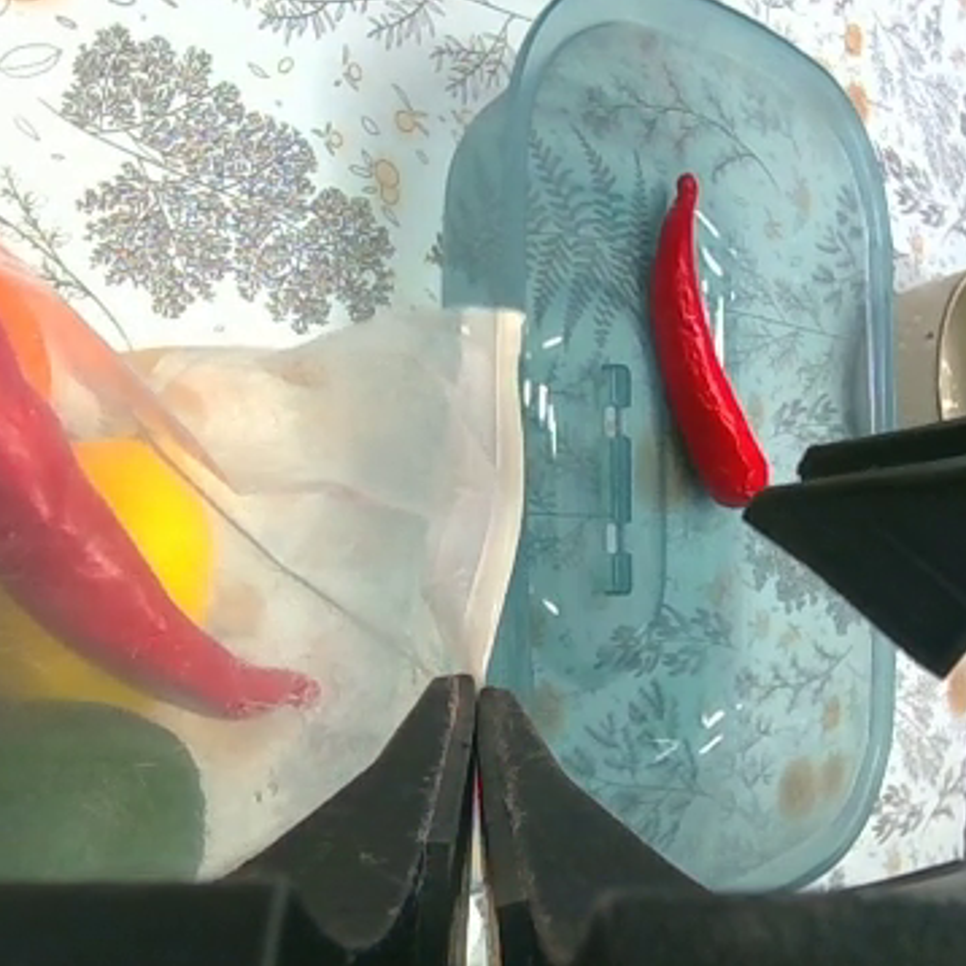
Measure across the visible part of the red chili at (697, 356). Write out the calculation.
Real size ≈ 14.0 cm
Edges: (664, 221), (734, 506)
Size in the image = √((734 - 664)² + (506 - 221)²) = 293 px
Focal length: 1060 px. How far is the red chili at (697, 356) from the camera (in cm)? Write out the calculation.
Depth = focal length · real size / size in the image = 1060 · 14.0 / 293 = 50.6 cm
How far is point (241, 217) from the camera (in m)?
0.36
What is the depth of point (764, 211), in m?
0.57
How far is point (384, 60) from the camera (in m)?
0.40
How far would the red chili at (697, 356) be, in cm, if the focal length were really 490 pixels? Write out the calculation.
Depth = focal length · real size / size in the image = 490 · 14.0 / 293 = 23.4 cm
